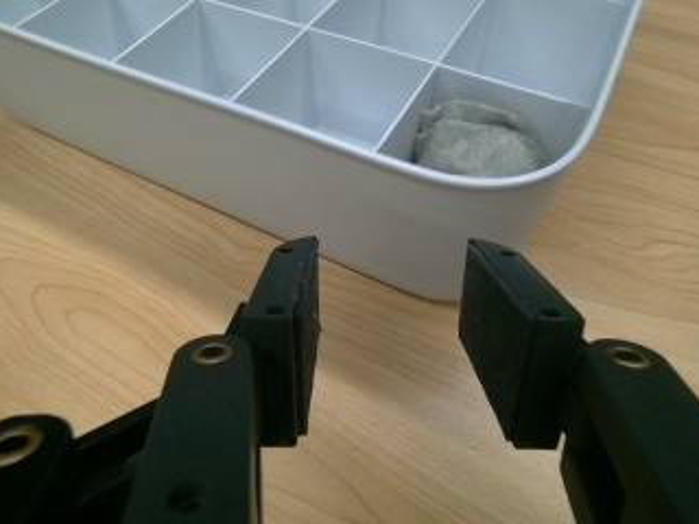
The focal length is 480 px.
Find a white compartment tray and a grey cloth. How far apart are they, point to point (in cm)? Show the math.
White compartment tray: at (223, 118), depth: about 14.9 cm
Grey cloth: at (477, 140), depth: about 18.6 cm
Offset in the image plane: about 8.9 cm
Depth offset = 18.6 - 14.9 = 3.7 cm
Distance = sqrt(offset in the image plane^2 + depth offset^2) = sqrt(8.9^2 + 3.7^2) = 9.6 cm
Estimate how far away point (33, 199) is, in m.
0.23
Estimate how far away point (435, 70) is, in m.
0.19
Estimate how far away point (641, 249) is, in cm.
20.4
